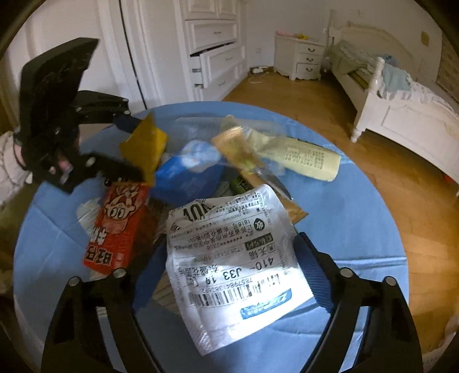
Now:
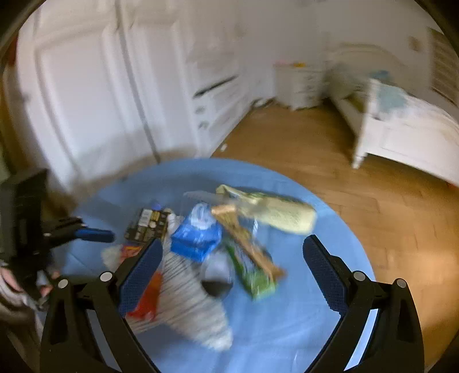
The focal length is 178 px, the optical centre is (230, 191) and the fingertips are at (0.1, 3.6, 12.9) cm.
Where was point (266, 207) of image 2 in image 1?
[281, 145]
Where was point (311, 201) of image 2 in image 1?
[331, 148]
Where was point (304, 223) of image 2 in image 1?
[329, 166]
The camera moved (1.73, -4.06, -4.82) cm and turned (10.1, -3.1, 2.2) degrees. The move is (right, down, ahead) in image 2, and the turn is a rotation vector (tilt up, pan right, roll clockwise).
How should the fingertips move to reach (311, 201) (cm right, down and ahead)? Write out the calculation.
In image 1: (331, 148)
Lens distortion: too large to triangulate
Estimated depth ≈ 25.2 cm
Right of the camera ≈ 12.3 cm
Down from the camera ≈ 1.5 cm
From the fingertips = (right, down, depth) − fingertips = (12.3, 1.5, 25.2) − (0.1, 3.6, 12.9) = (12.2, -2.1, 12.3) cm
Between the fingers? no
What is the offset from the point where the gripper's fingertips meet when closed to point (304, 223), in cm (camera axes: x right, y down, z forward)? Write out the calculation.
In image 1: (329, 166)
Lens distortion: too large to triangulate
Estimated depth ≈ 20.4 cm
Right of the camera ≈ 9.2 cm
Down from the camera ≈ 4.0 cm
From the fingertips = (right, down, depth) − fingertips = (9.2, 4.0, 20.4) − (0.1, 3.6, 12.9) = (9.1, 0.4, 7.5) cm
Between the fingers? no
